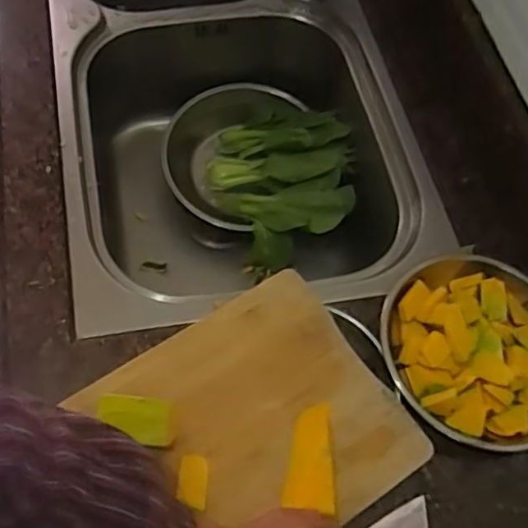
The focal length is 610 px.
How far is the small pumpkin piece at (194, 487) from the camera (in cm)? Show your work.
Edge pixels: (195, 454), (192, 509)
Real span ≈ 4.8 cm
Span in pixels = √((195 − 192)² + (509 − 454)²) = 55 px
Distance from the camera = focal length × real span ÷ span in pixels = 610 × 4.8 ÷ 55 = 53.2 cm
